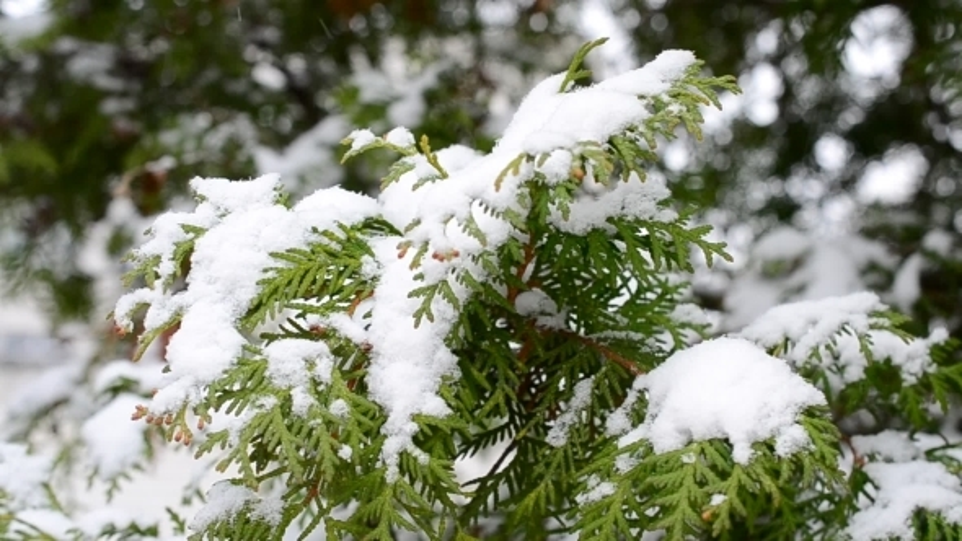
Query: i need the depth for the white snow cap seen at (724, 400)
A rough figure will do. Answer in a sentence.
Result: From the lens, the white snow cap seen at (724, 400) is about 59 cm away.
Query: need distance the spot at (703, 465) to the white snow cap seen at (724, 400)
A rough figure will do. Answer in a sentence.
Result: The spot at (703, 465) and the white snow cap seen at (724, 400) sit about 3 cm from each other.
Query: The spot at (509, 206) to the spot at (339, 279), how far? A rough figure will do. Answer in a sentence.
Result: The 3D distance between the spot at (509, 206) and the spot at (339, 279) comes to 9 cm.
Query: What's the z-distance of the spot at (509, 206) from the camera? A rough figure will do. Answer in a sentence.
Result: The z-distance from the camera to the spot at (509, 206) is 58 cm.
Query: What depth would a depth sensor at the camera report for the spot at (555, 251)? A rough figure will do. Answer in a sentence.
Result: The distance from the camera to the spot at (555, 251) is 64 cm.
Query: The spot at (339, 279) is how far from the camera? A rough figure will do. Use a full sentence.
Result: The distance from the camera to the spot at (339, 279) comes out to 62 cm.
Query: How far into the scene is the spot at (703, 465), counting from the camera? A rough figure will do. Answer in a sentence.
Result: Relative to the camera, the spot at (703, 465) sits at a depth of 58 cm.
